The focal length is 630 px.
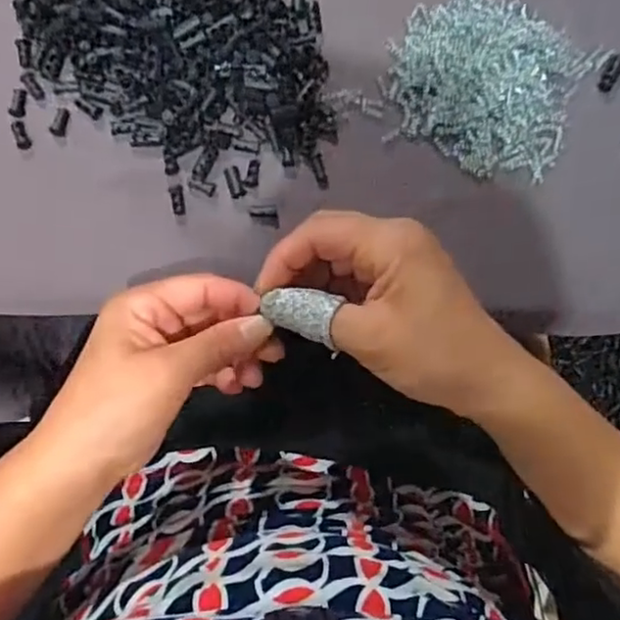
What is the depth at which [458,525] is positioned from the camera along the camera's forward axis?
0.419m

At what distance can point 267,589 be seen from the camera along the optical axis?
296 mm

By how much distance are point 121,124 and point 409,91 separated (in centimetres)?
17.8

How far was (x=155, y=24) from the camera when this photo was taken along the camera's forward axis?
0.376m

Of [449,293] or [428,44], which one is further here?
[428,44]

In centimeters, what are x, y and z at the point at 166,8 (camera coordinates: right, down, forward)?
(-8.5, -17.7, 37.7)

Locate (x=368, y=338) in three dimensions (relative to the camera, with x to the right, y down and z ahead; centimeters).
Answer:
(2.7, 1.3, 29.0)

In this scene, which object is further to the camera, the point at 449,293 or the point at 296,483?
the point at 296,483

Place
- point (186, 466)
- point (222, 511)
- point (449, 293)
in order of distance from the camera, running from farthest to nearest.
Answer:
point (186, 466) > point (222, 511) > point (449, 293)

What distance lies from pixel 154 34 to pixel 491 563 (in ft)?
1.296

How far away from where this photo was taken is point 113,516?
404 mm

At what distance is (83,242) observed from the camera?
37.2cm

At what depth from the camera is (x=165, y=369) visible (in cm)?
29.6

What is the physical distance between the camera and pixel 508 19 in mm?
402

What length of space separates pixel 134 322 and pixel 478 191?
22.0 cm

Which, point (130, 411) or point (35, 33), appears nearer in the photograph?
point (130, 411)

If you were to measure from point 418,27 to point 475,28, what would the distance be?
37 mm

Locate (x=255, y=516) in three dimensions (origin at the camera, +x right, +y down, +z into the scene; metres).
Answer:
(-0.033, 0.123, 0.371)

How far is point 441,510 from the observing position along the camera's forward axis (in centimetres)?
42.3

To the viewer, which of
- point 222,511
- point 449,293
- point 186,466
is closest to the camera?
point 449,293

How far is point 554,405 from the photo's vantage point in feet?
0.955

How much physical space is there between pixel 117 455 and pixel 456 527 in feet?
0.785

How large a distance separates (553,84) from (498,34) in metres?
0.049
